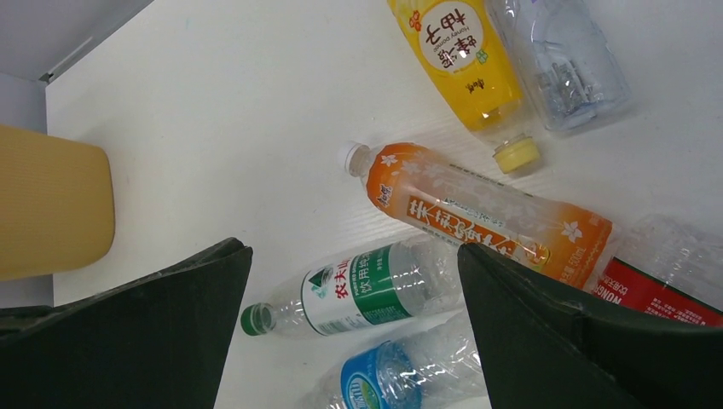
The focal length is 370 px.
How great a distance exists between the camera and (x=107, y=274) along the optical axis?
58.9cm

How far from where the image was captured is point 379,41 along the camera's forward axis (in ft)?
1.210

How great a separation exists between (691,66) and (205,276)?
1.082ft

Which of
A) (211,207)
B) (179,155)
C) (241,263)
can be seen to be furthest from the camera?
(179,155)

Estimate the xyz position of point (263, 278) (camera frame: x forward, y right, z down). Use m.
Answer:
(0.428, -0.111, 0.088)

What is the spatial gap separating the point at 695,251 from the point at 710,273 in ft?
0.042

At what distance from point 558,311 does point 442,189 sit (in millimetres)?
195

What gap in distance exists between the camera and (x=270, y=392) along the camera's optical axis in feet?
1.360

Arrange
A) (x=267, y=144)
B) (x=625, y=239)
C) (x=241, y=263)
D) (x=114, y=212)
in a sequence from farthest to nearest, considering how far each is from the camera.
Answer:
(x=114, y=212)
(x=267, y=144)
(x=625, y=239)
(x=241, y=263)

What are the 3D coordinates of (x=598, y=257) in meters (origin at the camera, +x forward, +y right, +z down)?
(0.224, 0.147, 0.034)

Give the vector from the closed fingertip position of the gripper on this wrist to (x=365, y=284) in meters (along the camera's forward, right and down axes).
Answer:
(0.143, 0.008, 0.046)

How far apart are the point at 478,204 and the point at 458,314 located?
9.9cm

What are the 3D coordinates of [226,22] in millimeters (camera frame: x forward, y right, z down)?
(481, -174, -238)

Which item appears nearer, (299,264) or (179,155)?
(299,264)

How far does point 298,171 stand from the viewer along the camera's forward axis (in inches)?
16.17

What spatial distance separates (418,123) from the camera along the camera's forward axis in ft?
1.132

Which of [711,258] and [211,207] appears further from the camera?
[211,207]

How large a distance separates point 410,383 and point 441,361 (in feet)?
0.100

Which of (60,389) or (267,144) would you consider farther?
(267,144)

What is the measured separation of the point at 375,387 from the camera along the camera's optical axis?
0.940ft

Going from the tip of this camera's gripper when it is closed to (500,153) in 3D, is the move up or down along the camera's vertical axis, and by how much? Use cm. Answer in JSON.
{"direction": "up", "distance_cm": 5.6}

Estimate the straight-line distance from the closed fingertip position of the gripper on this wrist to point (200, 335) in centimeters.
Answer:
6.5

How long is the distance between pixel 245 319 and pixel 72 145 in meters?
0.438

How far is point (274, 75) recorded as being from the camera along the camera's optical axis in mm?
435

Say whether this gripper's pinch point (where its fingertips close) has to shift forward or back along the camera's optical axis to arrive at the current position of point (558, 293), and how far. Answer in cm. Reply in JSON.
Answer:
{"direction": "back", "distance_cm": 6.0}

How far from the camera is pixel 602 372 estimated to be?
0.064 meters

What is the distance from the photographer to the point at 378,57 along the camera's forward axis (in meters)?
0.369
